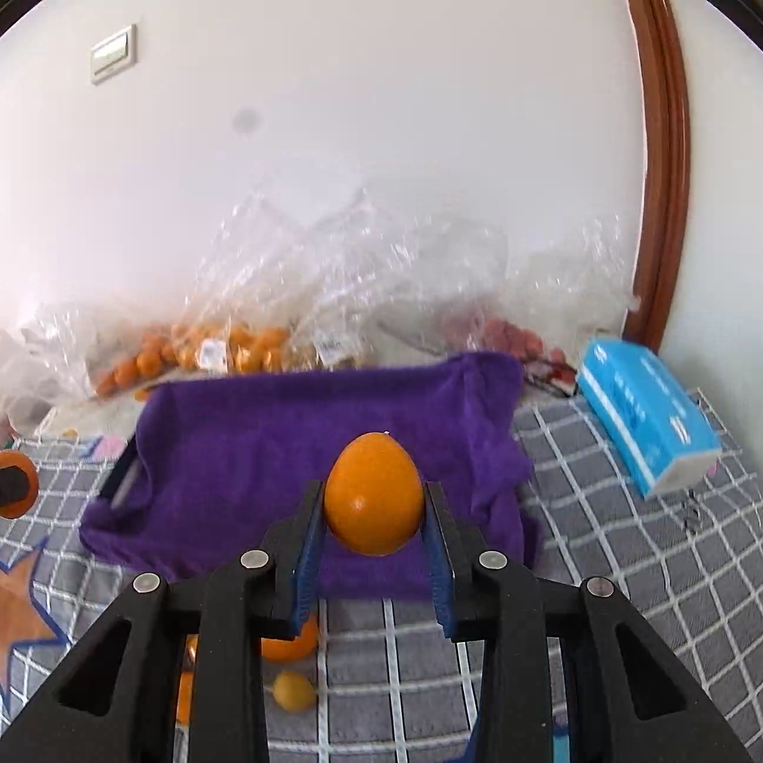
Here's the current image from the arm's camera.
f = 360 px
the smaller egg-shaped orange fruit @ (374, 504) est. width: 3 centimetres
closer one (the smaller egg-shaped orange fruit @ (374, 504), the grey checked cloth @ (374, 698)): the smaller egg-shaped orange fruit
